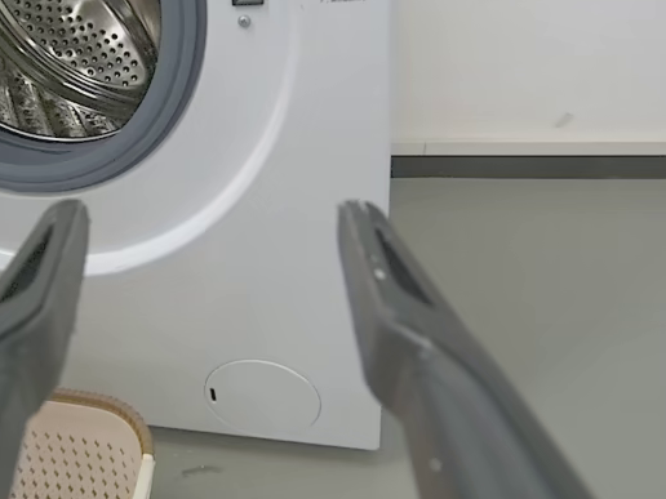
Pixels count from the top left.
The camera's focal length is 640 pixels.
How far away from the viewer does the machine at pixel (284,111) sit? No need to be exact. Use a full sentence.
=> Along the camera's viewing axis, the machine at pixel (284,111) is 45 centimetres out.
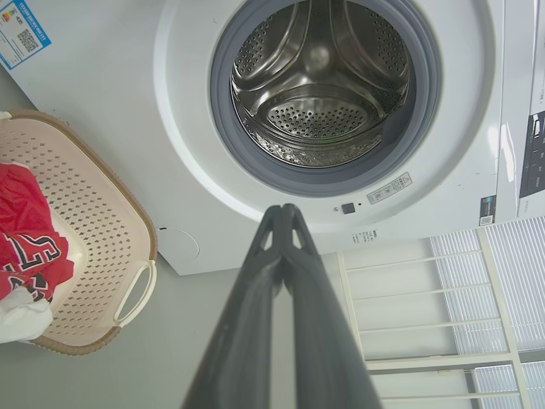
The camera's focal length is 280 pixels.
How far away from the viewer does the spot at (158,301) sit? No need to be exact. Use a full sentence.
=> Along the camera's viewing axis, the spot at (158,301) is 69 centimetres out.
